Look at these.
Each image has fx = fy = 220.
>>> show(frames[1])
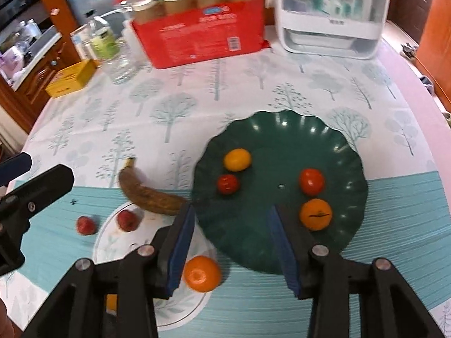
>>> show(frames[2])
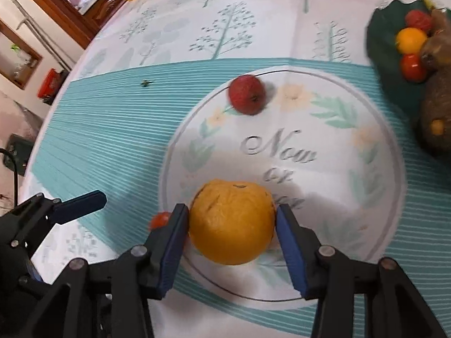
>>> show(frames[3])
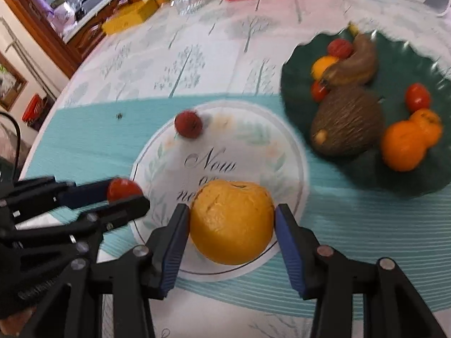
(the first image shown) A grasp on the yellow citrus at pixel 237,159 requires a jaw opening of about 41mm.
